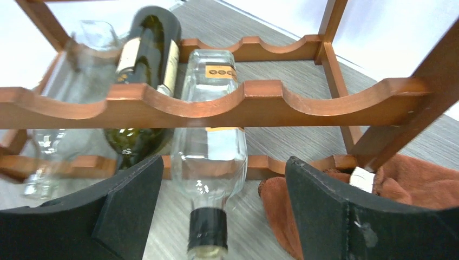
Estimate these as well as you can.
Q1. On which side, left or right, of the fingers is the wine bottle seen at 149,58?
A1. Left, no doubt.

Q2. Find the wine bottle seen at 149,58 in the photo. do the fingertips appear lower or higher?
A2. In the photo, the fingertips appear lower than the wine bottle seen at 149,58.

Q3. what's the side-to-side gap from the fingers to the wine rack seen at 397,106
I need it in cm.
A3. About 11.5 cm right.

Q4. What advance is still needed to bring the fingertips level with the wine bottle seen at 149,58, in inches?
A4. 7.1 in forward.

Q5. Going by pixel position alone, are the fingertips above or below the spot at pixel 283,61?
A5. In the image, the fingertips are below the spot at pixel 283,61.

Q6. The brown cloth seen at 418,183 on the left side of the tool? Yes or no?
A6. No

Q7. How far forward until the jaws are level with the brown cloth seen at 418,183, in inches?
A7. 1.2 in forward.

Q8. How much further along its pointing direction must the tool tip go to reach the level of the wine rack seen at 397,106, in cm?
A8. 2.8 cm or so.

